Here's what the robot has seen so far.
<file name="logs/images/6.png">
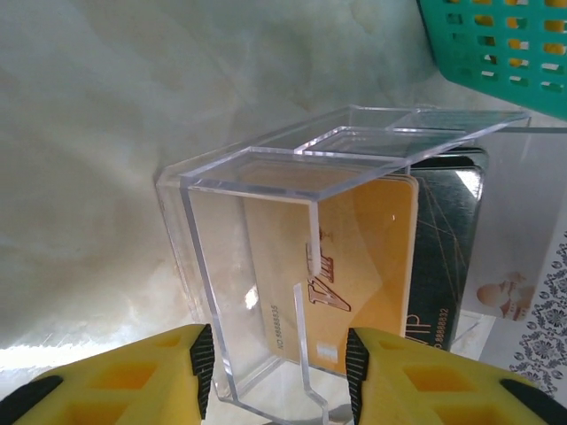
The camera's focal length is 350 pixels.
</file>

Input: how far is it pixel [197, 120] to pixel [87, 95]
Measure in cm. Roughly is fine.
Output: 3 cm
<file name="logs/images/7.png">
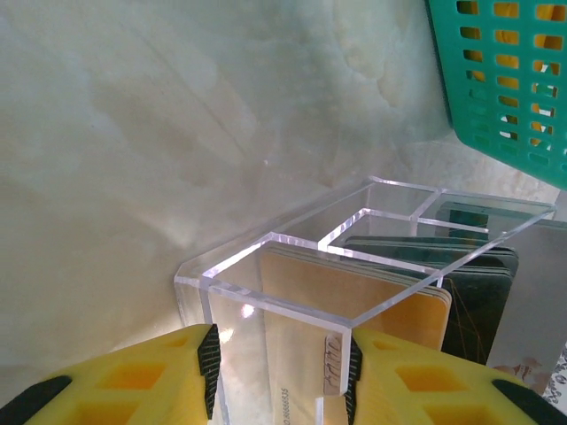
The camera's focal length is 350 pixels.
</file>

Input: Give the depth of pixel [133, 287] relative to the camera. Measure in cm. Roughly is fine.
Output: 9 cm
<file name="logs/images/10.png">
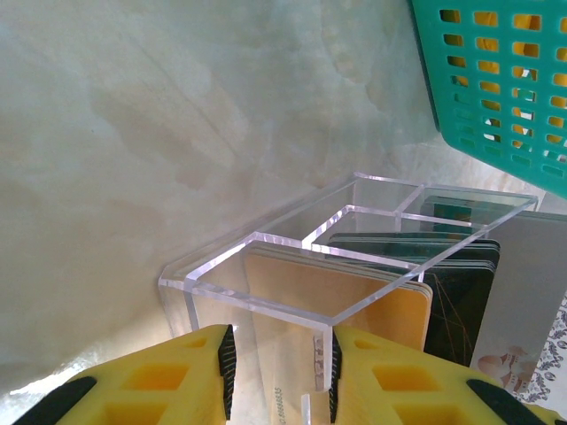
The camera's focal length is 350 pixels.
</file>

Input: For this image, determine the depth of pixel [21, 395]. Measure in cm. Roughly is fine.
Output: 8 cm
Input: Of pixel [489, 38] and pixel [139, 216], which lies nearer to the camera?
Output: pixel [139, 216]
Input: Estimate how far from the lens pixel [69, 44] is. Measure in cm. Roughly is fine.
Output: 7 cm
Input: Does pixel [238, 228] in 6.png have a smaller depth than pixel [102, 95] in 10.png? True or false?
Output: false
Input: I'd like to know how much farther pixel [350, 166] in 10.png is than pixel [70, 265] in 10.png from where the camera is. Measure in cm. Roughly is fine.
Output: 7 cm
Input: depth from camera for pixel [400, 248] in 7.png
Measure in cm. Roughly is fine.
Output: 11 cm
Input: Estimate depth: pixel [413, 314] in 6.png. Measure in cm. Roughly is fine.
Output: 13 cm
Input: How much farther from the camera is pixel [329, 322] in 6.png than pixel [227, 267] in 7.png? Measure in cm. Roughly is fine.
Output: 2 cm
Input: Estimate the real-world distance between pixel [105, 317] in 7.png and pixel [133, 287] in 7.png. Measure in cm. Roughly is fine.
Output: 1 cm
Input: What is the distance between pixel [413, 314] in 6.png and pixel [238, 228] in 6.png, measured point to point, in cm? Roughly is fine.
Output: 7 cm
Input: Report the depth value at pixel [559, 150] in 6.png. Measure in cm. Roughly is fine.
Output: 12 cm
